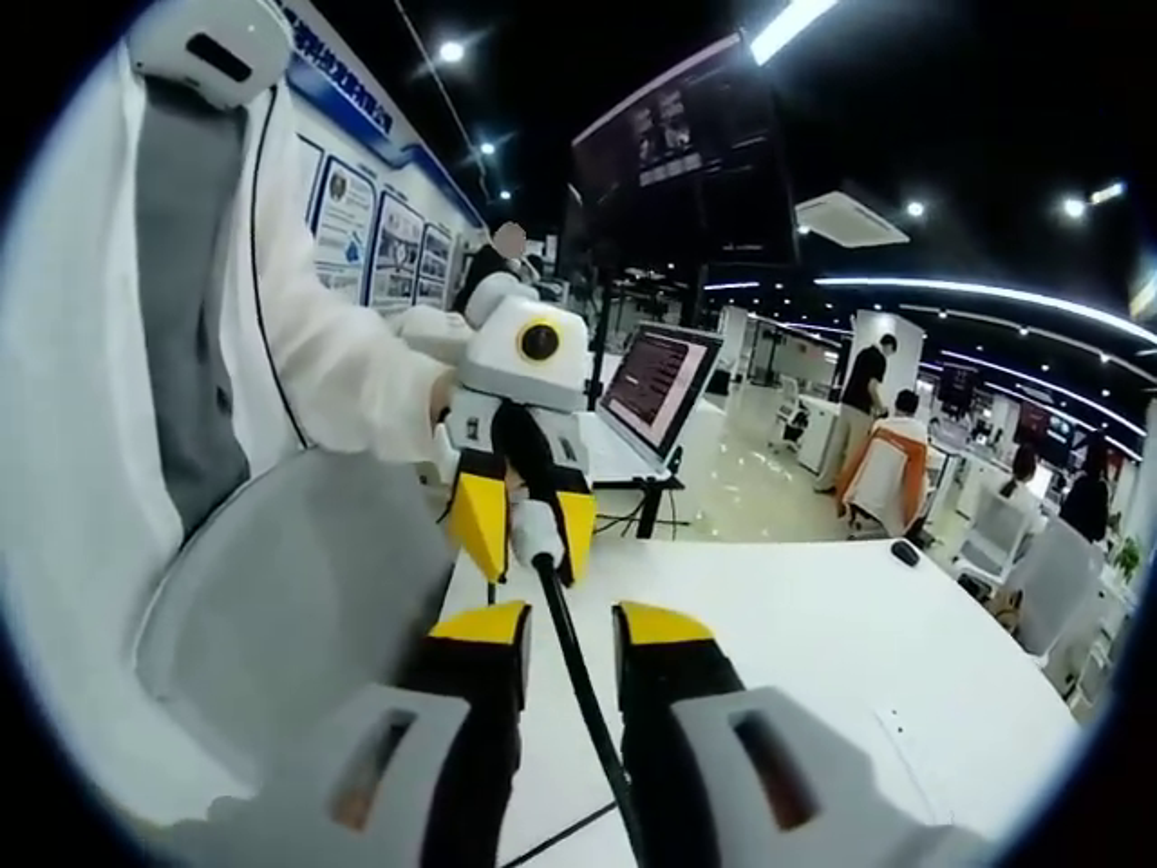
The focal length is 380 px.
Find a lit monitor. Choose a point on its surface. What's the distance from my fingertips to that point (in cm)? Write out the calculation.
Where the fingertips would meet: pixel (591, 608), depth ≈ 12.5 cm
Lit monitor: pixel (655, 384), depth ≈ 70.6 cm
Forward = object depth - fingertip depth = 70.6 - 12.5 = 58.1 cm
Right of the fingertips ≈ 13.9 cm
Down from the fingertips ≈ -15.8 cm
Distance = √(forward² + right² + down²) = √(58.1² + 13.9² + (-15.8)²) = 61.8 cm
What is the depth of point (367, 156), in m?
1.542
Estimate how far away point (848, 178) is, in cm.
175.1
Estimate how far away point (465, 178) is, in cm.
294.7
